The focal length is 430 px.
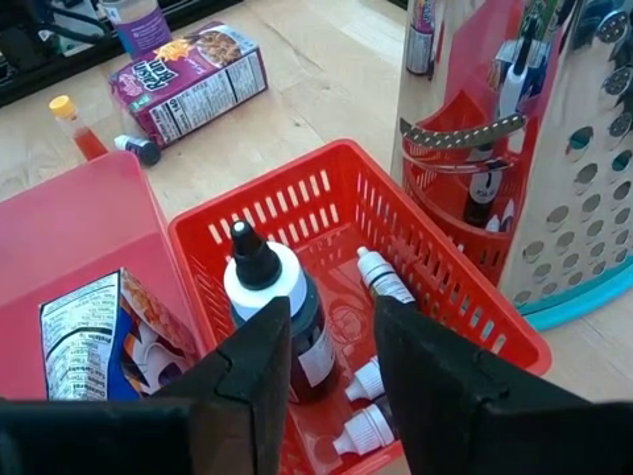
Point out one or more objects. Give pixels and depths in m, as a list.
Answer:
- small red basket (446, 288): 0.190 m
- white label (317, 359): 0.174 m

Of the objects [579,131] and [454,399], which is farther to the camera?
[579,131]

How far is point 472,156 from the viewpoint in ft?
0.52

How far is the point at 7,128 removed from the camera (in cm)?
41.6

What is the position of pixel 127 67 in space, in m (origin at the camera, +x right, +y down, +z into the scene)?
(-0.162, -0.145, 0.352)

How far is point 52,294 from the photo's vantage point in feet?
0.90

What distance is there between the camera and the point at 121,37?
1.230ft

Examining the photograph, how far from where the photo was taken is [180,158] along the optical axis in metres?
0.34

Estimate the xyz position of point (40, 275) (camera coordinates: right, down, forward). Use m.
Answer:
(-0.188, 0.026, 0.276)

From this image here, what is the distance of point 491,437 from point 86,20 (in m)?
0.56

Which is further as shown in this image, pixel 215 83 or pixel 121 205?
pixel 215 83

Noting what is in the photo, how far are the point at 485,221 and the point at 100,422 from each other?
0.545ft

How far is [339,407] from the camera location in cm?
20.3

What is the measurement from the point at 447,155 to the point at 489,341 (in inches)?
2.99

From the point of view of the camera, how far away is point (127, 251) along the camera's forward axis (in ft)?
0.94

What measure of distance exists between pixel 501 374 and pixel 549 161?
3.85 inches

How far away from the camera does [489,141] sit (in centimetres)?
15.0

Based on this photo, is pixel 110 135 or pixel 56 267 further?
pixel 110 135
